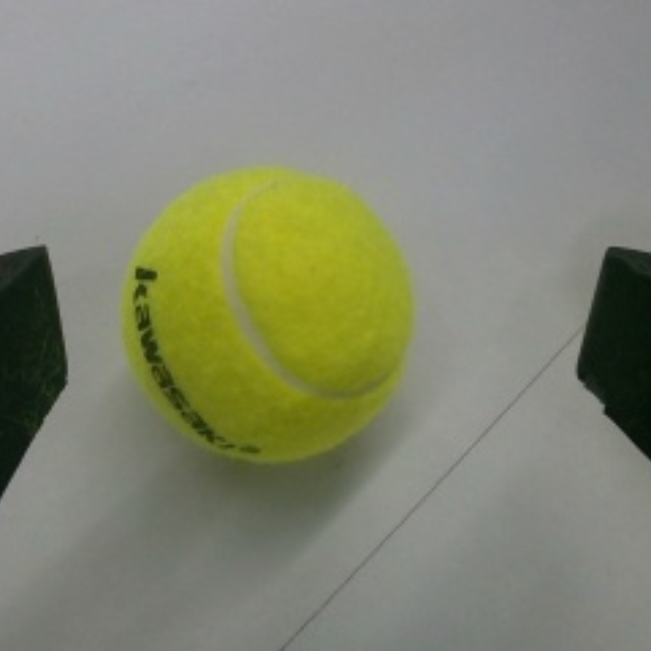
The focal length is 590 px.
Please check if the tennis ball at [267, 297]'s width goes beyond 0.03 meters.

yep

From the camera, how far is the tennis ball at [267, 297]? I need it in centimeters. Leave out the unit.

10.6

